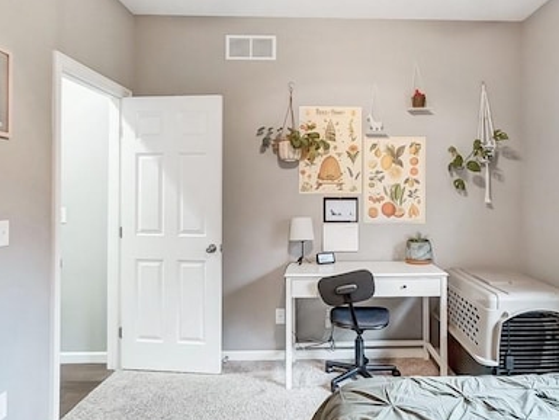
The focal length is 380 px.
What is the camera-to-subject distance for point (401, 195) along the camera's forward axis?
295 centimetres

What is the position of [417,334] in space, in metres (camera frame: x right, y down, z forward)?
(1.13, 1.01, 2.98)

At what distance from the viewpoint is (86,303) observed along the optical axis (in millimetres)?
3260

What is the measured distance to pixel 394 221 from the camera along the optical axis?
117 inches

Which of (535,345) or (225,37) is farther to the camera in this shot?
(225,37)

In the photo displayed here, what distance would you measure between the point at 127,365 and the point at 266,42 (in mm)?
2633

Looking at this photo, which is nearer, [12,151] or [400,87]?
[12,151]

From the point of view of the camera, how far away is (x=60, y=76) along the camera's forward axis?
2.30 m

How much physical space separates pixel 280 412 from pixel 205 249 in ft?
3.94

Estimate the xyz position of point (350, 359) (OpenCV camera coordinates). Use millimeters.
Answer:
(581, 1180, 2981)

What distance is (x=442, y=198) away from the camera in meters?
2.92

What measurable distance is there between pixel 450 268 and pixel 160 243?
7.30 feet

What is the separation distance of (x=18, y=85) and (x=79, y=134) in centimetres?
122

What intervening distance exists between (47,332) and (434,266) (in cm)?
243

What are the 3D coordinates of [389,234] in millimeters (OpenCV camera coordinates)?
(902, 197, 2980)

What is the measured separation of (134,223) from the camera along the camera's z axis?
2987 mm

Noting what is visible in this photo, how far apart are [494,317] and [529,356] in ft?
1.23

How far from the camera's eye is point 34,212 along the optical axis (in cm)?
215

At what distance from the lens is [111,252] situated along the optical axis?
10.0 feet

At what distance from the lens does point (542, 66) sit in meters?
2.57
